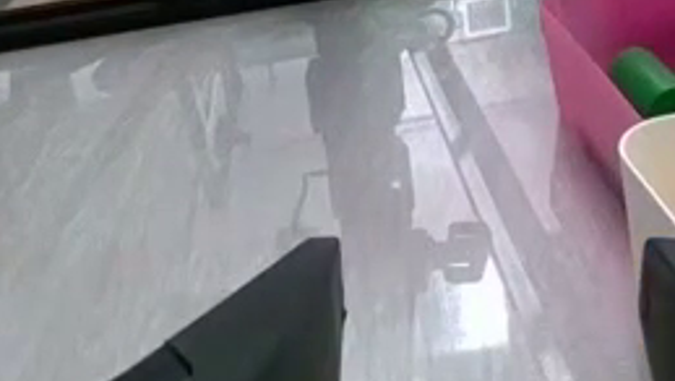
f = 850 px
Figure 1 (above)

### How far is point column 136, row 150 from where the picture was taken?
55.3 cm from the camera.

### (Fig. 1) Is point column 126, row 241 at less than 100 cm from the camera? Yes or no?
yes

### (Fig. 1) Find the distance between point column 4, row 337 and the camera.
It's roughly 40.0 cm from the lens.

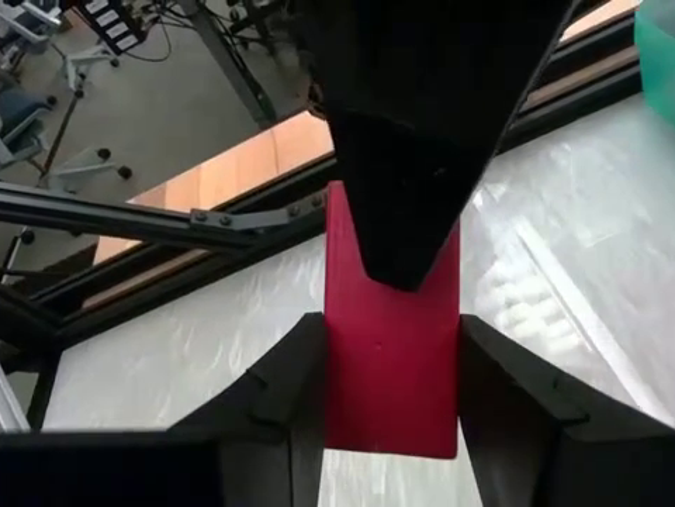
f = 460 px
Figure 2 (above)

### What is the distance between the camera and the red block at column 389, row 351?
It's roughly 9.8 cm from the lens.

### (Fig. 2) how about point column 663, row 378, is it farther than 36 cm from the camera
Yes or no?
no

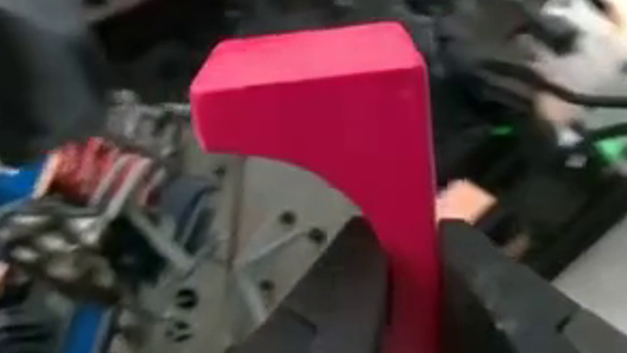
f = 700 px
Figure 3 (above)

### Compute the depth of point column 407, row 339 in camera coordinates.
It's about 9.7 cm away.

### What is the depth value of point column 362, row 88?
8.9 cm.

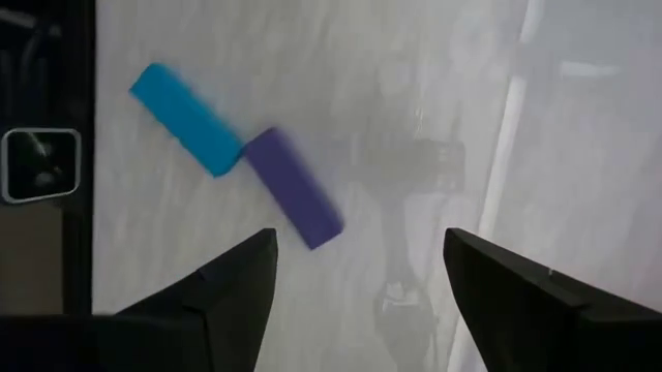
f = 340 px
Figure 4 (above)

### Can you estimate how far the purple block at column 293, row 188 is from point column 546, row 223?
Straight line: 15.4 cm.

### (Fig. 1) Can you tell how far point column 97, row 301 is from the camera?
41.2 cm, roughly.

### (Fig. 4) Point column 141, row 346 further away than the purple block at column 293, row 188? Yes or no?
no

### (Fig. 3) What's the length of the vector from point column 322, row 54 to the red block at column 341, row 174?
~1.8 cm

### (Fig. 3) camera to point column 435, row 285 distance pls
Looks like 9.5 cm.

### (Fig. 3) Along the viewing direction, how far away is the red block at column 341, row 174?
About 9.3 cm from the camera.

